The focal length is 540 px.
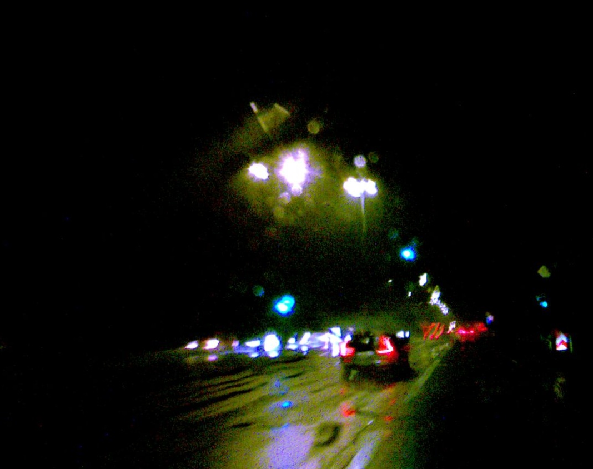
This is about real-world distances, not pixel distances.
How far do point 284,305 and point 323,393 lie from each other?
15728 millimetres

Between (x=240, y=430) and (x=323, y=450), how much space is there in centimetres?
206

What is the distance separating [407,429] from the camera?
730 cm

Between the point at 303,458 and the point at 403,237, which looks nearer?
the point at 303,458

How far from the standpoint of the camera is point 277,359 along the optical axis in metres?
23.7

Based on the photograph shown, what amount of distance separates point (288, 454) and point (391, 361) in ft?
31.5

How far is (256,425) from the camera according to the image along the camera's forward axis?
8530mm

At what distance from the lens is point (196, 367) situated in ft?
64.7

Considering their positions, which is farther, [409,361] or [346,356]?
[409,361]

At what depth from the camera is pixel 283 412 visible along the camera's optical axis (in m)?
9.71

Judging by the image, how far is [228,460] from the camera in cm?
628

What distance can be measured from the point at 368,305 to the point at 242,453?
4405cm

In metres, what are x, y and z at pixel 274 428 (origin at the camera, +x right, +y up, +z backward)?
(-0.37, -2.79, -8.06)

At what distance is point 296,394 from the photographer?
39.6 feet

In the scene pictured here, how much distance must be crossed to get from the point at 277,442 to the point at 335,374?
28.2ft

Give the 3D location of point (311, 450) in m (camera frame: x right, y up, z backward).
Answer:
(0.12, -2.60, -6.58)

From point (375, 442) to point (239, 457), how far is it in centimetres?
164

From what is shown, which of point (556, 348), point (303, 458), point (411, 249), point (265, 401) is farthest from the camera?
point (411, 249)

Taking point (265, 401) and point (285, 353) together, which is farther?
point (285, 353)

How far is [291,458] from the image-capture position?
243 inches

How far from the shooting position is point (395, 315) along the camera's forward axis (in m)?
8.79

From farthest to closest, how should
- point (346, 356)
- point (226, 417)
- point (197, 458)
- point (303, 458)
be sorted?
point (346, 356), point (226, 417), point (197, 458), point (303, 458)

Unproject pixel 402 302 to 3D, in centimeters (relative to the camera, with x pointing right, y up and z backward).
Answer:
(168, -106, -889)
